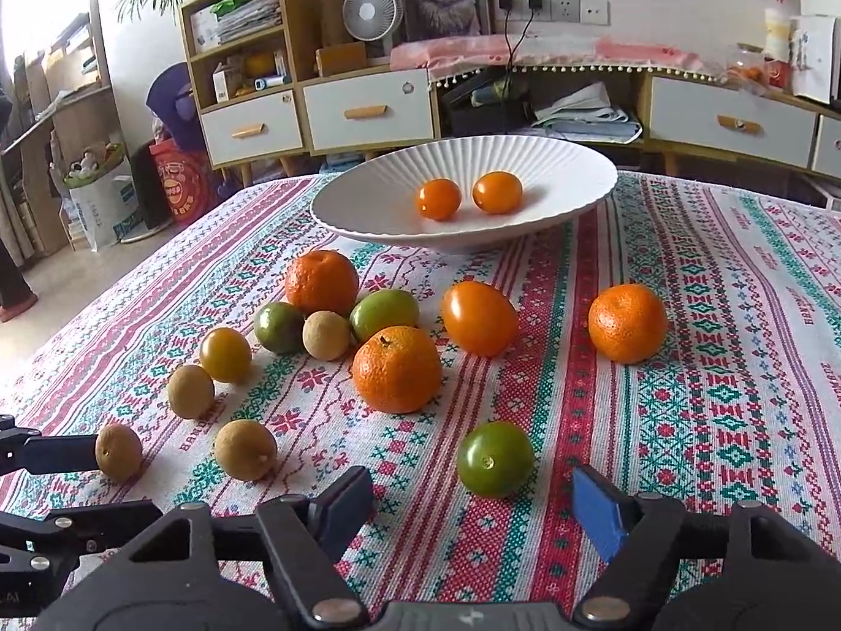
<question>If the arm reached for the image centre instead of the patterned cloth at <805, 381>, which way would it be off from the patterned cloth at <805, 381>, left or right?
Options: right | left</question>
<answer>left</answer>
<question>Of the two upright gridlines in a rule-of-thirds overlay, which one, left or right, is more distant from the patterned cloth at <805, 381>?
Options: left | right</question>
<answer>left</answer>
